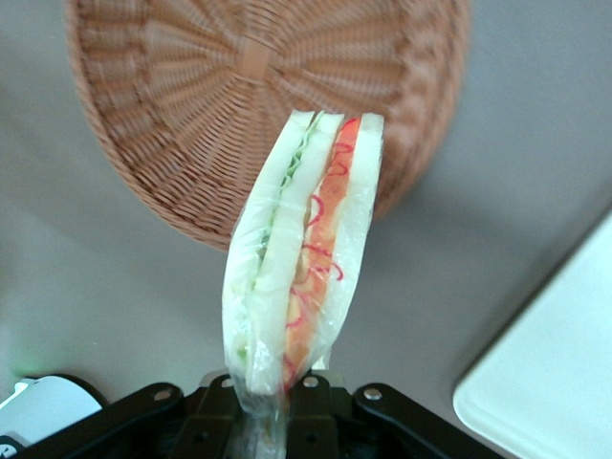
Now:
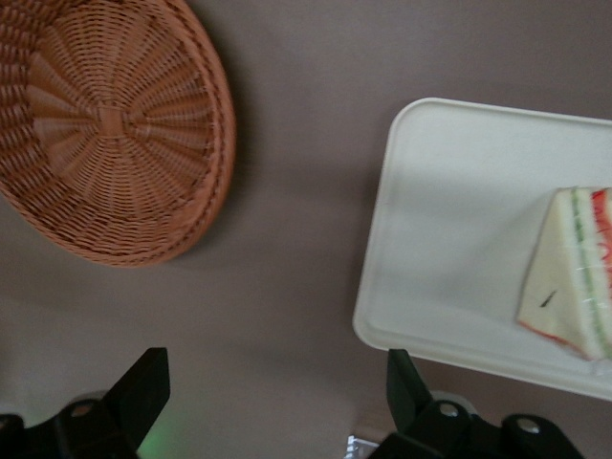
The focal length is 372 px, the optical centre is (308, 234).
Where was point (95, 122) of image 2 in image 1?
[230, 53]
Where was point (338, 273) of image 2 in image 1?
[458, 333]
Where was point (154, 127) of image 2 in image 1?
[308, 86]
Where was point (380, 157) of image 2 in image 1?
[587, 223]
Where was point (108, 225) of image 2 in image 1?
[197, 183]
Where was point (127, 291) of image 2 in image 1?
[185, 262]
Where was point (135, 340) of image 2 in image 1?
[172, 317]
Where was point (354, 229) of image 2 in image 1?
[506, 292]
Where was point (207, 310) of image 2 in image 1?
hidden
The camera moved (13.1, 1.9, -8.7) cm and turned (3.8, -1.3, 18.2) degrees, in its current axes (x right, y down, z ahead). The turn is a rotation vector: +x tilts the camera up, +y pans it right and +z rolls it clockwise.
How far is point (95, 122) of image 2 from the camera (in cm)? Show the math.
In image 1: (230, 53)
Lens distortion: small
Corrected for the turn = (230, 53) rotated by (-3.8, 1.3, -18.2) degrees = (194, 114)
Disparity in x = 194 − 95 = 99 px
Pixels from centre = 194 − 308 = -114 px
Depth = (focal length × move right − pixels from centre × move ahead) ÷ disparity = (372 × 13.1 − (-114) × (-8.7)) ÷ 99 = (4873.2 − 991.8) ÷ 99 = 3881.4 ÷ 99 = 39.2 cm
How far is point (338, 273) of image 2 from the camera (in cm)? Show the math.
In image 1: (458, 333)
Lens distortion: small
Corrected for the turn = (458, 333) rotated by (-3.8, 1.3, -18.2) degrees = (498, 306)
Disparity in x = 498 − 338 = 160 px
Pixels from centre = 498 − 308 = 190 px
Depth = (focal length × move right − pixels from centre × move ahead) ÷ disparity = (372 × 13.1 − 190 × (-8.7)) ÷ 160 = (4873.2 − (-1653)) ÷ 160 = 6526.2 ÷ 160 = 40.8 cm
